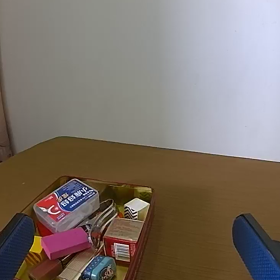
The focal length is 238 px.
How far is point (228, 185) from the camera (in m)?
0.49
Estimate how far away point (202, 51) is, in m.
0.57
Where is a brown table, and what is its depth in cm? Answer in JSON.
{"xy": [250, 193], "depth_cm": 45.0}
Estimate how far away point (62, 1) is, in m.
0.67
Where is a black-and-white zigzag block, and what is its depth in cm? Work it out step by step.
Location: (135, 208)
Opposite edges: (123, 205), (147, 212)
Size in the image = √((147 − 123)² + (212 − 205)²) = 25 px
Actual size ≈ 4.0 cm
Depth = focal length × actual size / size in the image = 238 × 4.0 / 25 = 38.1 cm
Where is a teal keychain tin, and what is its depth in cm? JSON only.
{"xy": [101, 272], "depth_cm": 24.7}
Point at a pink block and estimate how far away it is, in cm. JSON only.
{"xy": [64, 242], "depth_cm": 27.7}
